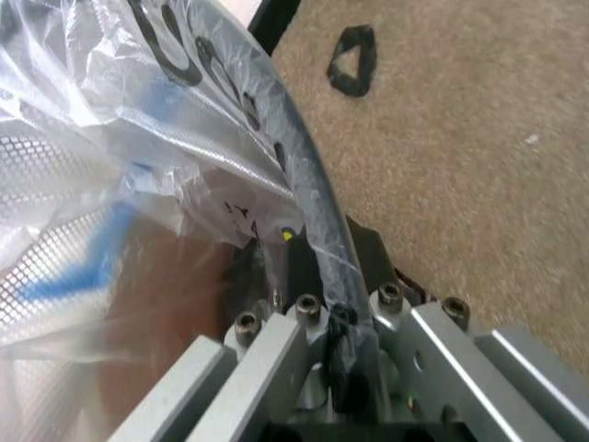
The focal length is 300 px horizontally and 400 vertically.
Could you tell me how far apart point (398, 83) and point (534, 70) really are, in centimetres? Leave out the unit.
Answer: 12.0
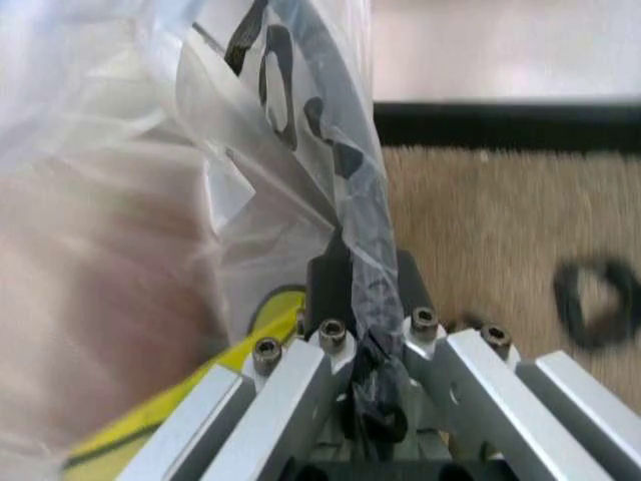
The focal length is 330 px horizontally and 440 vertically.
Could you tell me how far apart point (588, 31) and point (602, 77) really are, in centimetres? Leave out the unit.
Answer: 3.4
